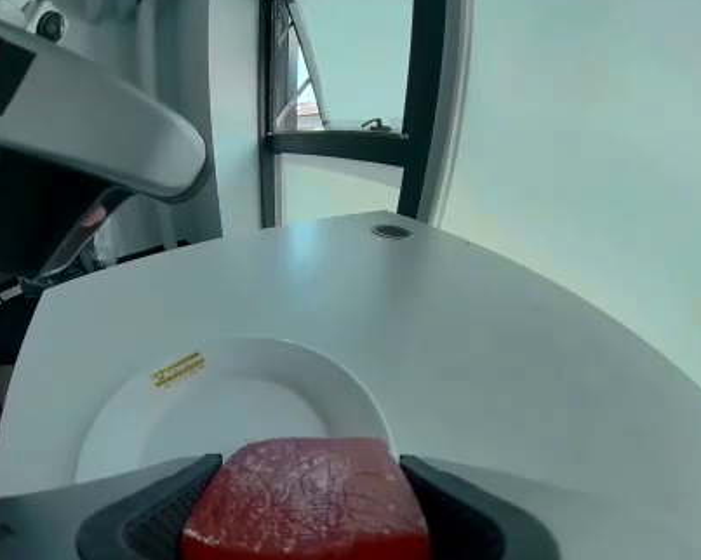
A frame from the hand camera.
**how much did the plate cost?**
Can't tell the plate's price from a photo.

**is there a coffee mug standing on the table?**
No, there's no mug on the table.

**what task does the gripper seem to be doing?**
Moving a red object to or from a plate

**the depth at the point at (522, 494) (centimetres)? Number only.**
10.2

**From where this photo was taken, how far away is the white plate near (242, 399) (centimetres)? Number only.**
13.2

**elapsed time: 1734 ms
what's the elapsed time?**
1734 ms

